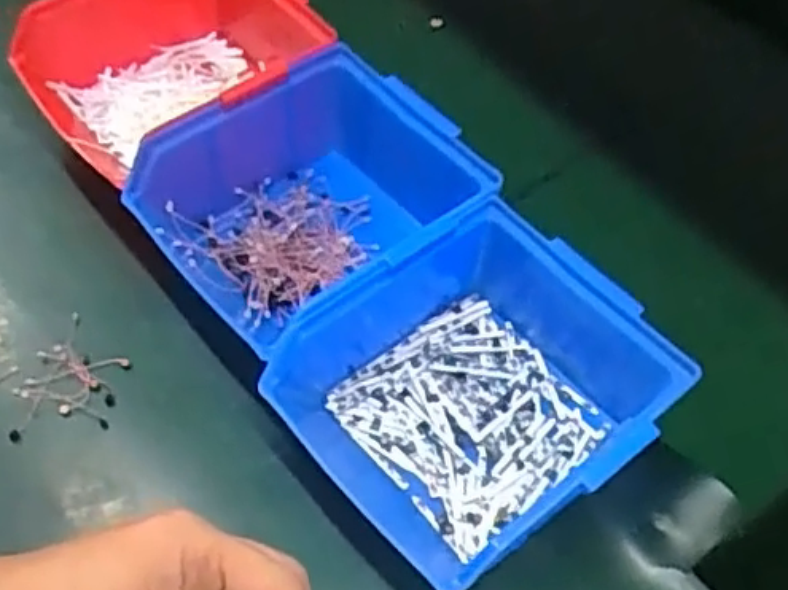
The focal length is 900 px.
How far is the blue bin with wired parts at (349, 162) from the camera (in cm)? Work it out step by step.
Endpoints: (179, 273), (422, 98)
True size ≈ 14.5 cm
Apparent size = √((422 - 179)² + (273 - 98)²) = 299 px
Depth = focal length · true size / apparent size = 900 · 14.5 / 299 = 43.6 cm
